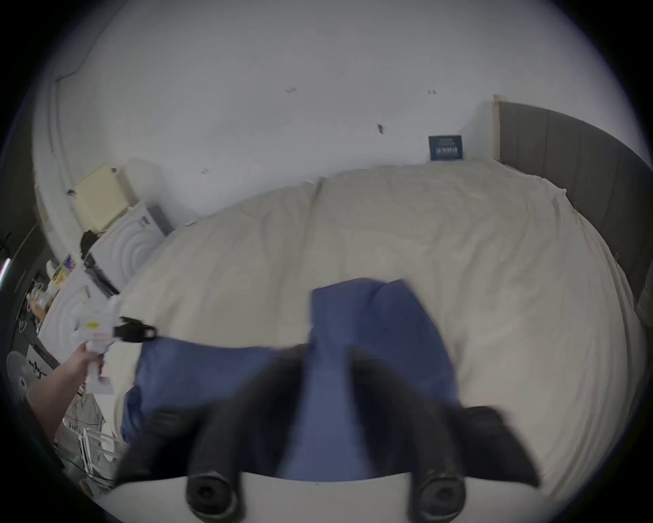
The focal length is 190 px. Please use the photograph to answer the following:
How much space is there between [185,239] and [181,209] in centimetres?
53.6

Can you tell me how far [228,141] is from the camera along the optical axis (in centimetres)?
79.8

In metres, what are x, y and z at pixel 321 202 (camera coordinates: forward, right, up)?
(0.613, -0.016, 0.194)

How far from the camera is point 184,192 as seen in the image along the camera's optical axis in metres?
1.025

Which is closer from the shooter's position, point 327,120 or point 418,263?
point 418,263

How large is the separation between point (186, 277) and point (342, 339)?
530mm

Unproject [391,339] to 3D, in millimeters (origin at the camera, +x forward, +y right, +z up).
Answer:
(250, 92, -109)

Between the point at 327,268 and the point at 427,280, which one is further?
the point at 327,268

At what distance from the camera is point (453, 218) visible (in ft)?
1.223

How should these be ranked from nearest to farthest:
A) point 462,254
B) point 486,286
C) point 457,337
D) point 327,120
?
point 457,337 < point 486,286 < point 462,254 < point 327,120

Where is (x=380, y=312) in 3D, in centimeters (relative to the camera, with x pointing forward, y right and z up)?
(28.6, 8.4, -7.8)

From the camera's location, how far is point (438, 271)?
28.8cm

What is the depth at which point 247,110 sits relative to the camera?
0.691m

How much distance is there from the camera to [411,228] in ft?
1.277

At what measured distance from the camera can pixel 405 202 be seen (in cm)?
48.1

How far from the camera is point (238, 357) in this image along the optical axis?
0.286 meters

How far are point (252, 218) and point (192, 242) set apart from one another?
13.17 inches

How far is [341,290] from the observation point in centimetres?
32.9

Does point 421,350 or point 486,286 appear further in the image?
point 486,286

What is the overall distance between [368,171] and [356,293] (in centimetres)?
61.5

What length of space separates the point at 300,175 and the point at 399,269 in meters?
0.785

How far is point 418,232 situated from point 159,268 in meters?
0.996

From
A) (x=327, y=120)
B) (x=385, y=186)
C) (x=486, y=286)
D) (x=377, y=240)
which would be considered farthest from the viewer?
(x=327, y=120)
